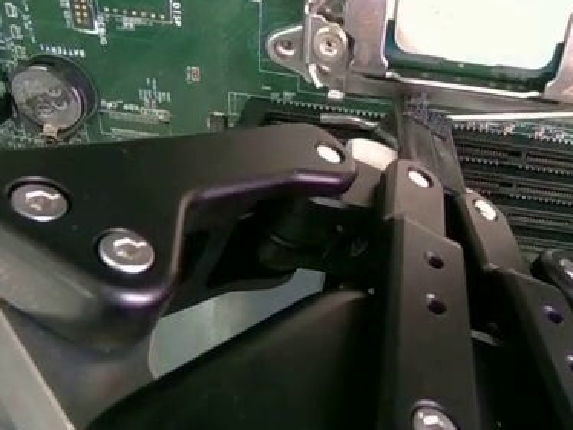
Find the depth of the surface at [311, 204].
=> around 4.3in
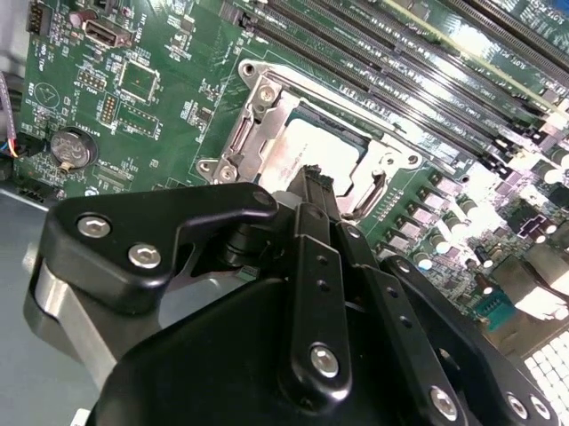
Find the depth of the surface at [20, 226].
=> around 7.2in
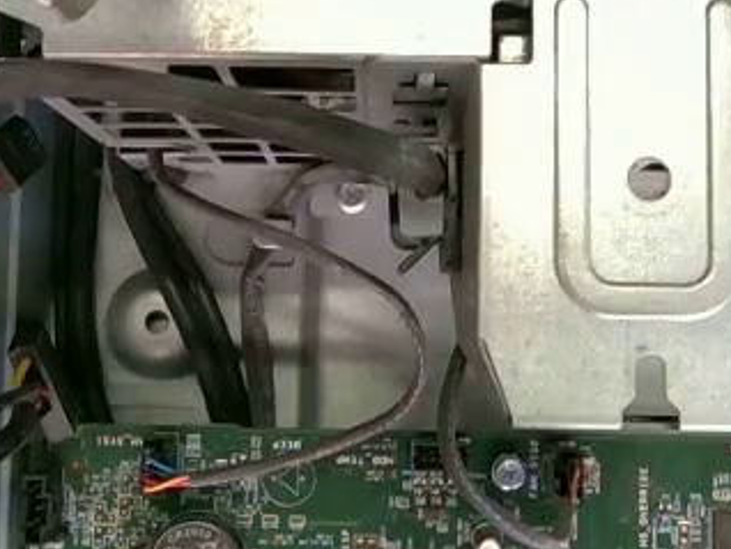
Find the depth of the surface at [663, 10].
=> around 5.2in
